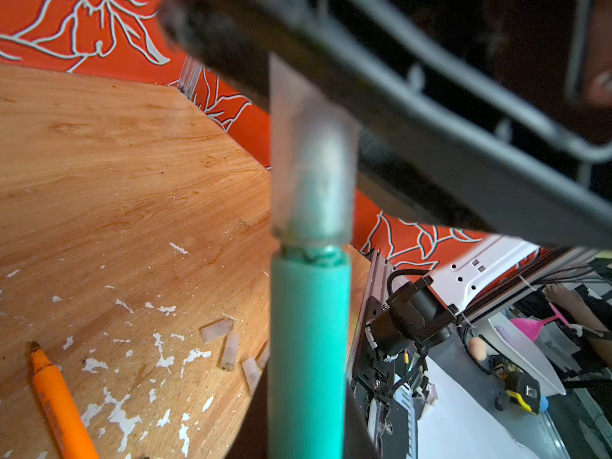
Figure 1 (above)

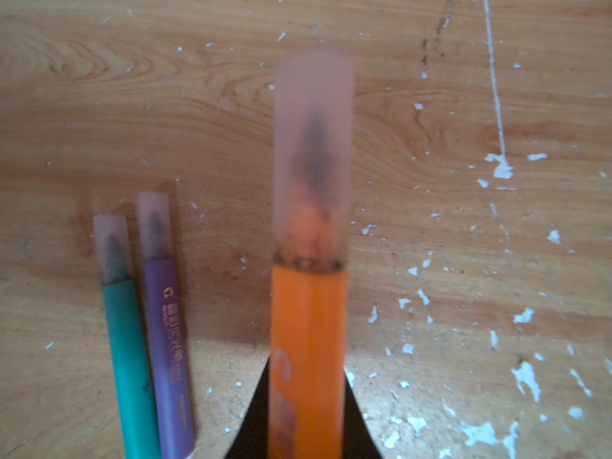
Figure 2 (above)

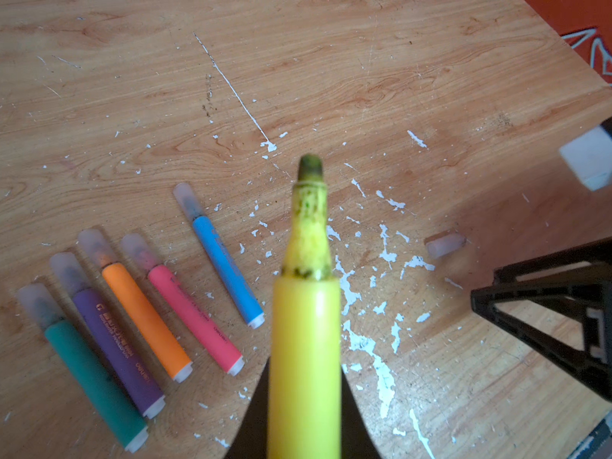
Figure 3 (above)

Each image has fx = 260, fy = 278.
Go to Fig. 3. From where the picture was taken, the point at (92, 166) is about 9.1 inches away.
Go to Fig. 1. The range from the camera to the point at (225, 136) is 26.8 inches.
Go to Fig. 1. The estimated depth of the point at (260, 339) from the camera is 13.5 inches.
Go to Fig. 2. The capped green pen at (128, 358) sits 5.2 inches from the camera.
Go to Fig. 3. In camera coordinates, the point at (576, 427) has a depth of 9.1 inches.
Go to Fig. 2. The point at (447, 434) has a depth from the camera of 5.5 inches.
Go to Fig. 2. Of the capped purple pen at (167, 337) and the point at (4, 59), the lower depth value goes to the capped purple pen at (167, 337).
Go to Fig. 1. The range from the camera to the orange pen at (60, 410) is 7.5 inches.
